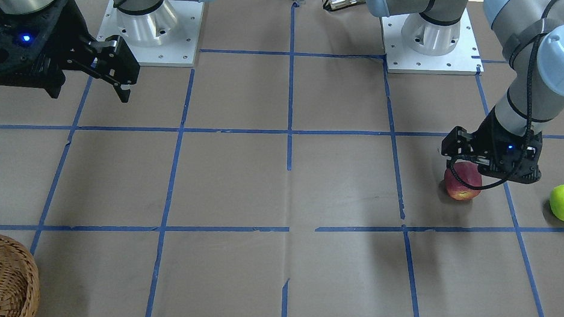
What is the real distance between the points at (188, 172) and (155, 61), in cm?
33.5
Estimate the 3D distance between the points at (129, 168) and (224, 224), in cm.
25.1
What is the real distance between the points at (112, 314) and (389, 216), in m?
0.56
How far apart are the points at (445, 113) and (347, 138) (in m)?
0.26
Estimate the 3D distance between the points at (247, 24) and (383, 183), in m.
0.59
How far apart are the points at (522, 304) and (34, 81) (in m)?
0.84
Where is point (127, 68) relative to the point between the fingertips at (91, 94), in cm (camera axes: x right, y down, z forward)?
7.7, -2.1, -5.9
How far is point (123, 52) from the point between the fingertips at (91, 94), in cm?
10.9
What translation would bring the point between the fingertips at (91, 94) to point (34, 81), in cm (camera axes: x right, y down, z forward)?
3.5, 1.6, -16.4
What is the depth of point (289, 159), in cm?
93.6
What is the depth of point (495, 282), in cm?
81.8
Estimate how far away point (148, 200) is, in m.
0.87
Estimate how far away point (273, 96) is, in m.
1.02
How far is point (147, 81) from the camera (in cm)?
103.0
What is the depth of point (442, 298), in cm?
79.9
